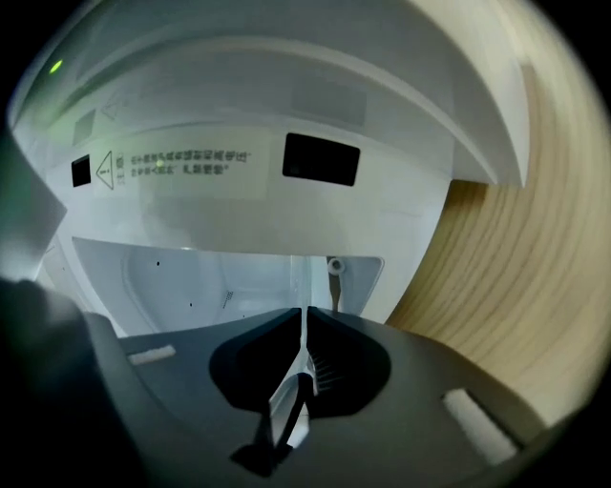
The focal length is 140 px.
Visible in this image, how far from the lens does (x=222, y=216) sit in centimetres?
3.9

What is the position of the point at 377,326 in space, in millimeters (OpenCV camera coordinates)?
(43, 51, 74)

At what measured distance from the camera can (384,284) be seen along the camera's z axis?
0.067 metres

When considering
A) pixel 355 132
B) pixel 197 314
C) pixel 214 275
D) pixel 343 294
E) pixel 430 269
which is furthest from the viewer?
pixel 214 275

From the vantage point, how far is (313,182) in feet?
0.132

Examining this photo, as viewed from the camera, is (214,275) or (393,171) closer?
(393,171)

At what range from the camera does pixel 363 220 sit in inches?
1.92

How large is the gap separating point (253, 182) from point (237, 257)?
317mm

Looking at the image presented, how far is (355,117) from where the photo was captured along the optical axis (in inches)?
1.30

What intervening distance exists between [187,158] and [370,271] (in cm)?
8.6

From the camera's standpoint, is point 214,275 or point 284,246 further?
point 214,275

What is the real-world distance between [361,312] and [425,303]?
0.145 ft

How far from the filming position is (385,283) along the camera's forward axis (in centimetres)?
6.7

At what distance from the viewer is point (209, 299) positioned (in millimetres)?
259

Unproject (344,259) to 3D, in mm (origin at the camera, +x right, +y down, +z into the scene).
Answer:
(28, 13, 102)

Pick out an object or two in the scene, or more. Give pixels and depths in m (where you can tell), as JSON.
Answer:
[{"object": "turntable plate", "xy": [292, 400]}, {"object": "dark window", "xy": [321, 158]}, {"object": "printed label", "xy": [181, 163], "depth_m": 0.030}]

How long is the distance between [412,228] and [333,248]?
0.128 feet

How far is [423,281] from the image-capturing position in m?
0.079
